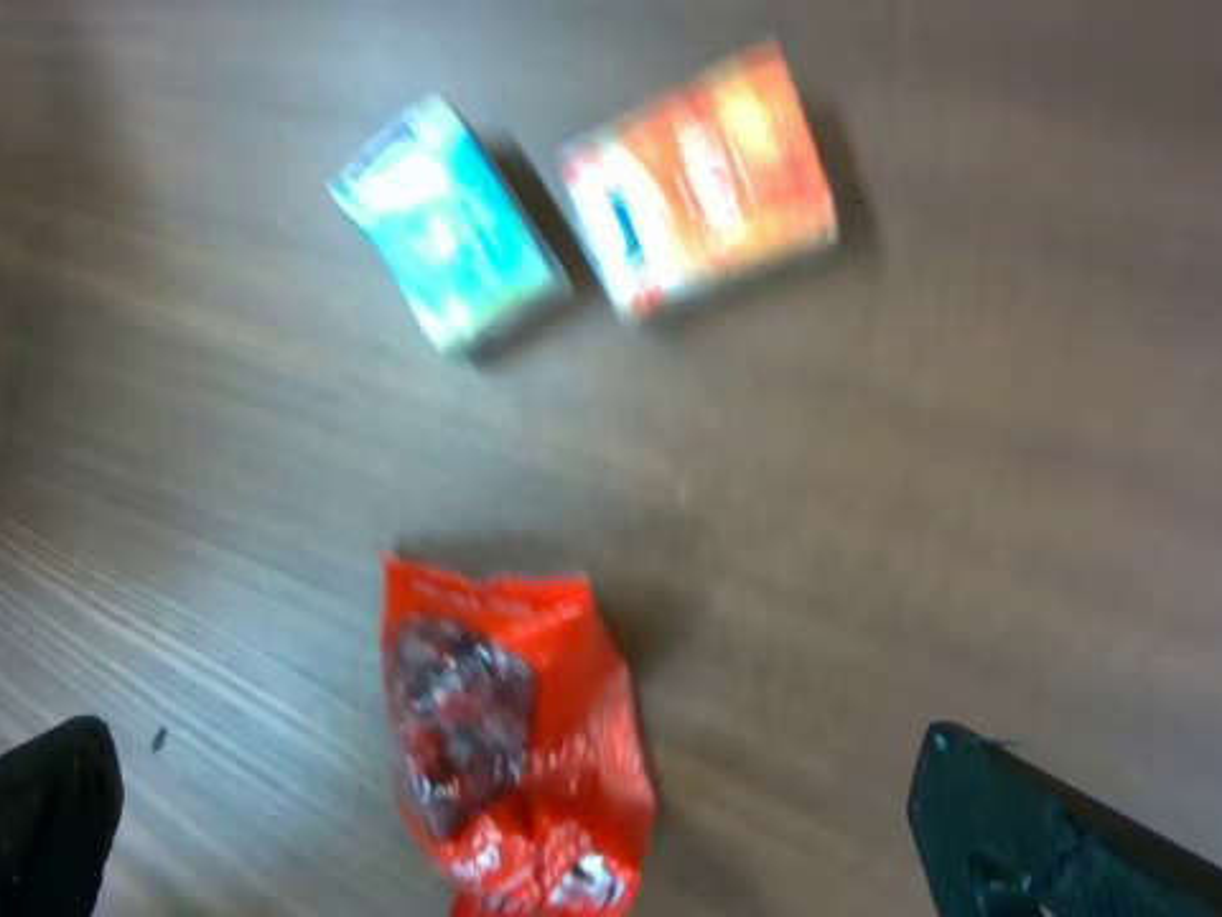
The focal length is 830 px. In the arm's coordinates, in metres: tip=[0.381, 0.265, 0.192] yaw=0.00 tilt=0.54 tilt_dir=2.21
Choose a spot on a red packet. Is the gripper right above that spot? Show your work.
Red packet: at (525, 788)
Spot straight below the gripper: (714, 557)
Offset right in the picture ≈ -0.060 m
Offset up in the picture ≈ -0.079 m
Picture right, in the arm's axes = (cos(yaw), sin(yaw)) = (cos(0.00), sin(0.00)) = (1.000, 0.000)
Picture up, in the arm's axes = (-sin(yaw), cos(yaw)) = (0.000, 1.000)
Move = offset right × picture right + offset up × picture up = -0.060 × (1.000, 0.000) + (-0.079) × (0.000, 1.000) = (-0.060, -0.079) m
New position = tip + move = (0.381, 0.265) + (-0.060, -0.079) = (0.321, 0.186) m
Length of the move = √((-0.060)² + (-0.079)²) = 0.099 m
Lined up (within 0.02 m)? 0.099 ≥ 0.02, so no
